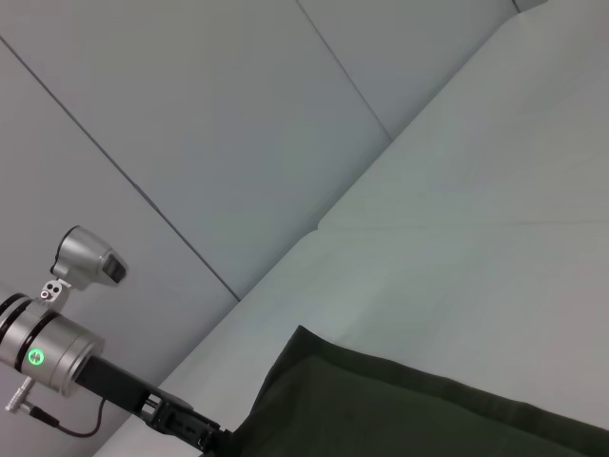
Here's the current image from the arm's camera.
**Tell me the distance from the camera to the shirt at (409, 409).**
roughly 0.441 metres

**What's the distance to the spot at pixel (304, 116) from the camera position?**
roughly 0.931 metres

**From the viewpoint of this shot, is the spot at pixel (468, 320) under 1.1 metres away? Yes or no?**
yes

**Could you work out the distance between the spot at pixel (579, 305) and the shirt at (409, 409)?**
roughly 0.145 metres

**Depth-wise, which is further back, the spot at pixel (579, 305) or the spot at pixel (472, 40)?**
the spot at pixel (472, 40)

